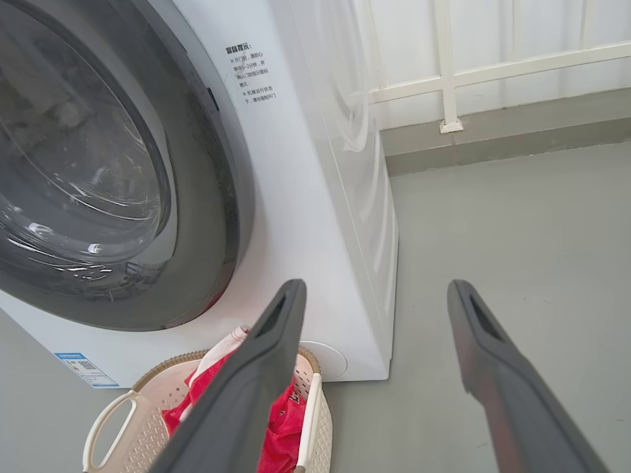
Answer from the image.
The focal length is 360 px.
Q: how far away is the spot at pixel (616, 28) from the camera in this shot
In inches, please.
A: 37.5in or so.
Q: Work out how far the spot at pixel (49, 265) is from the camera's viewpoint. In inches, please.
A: 20.4in or so.
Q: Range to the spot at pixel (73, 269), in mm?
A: Maybe 514mm.
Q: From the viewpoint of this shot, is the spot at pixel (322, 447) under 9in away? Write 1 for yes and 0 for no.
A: 0
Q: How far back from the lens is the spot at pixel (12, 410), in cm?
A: Its depth is about 84.8cm.
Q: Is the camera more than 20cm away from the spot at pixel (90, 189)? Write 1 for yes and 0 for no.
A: 1
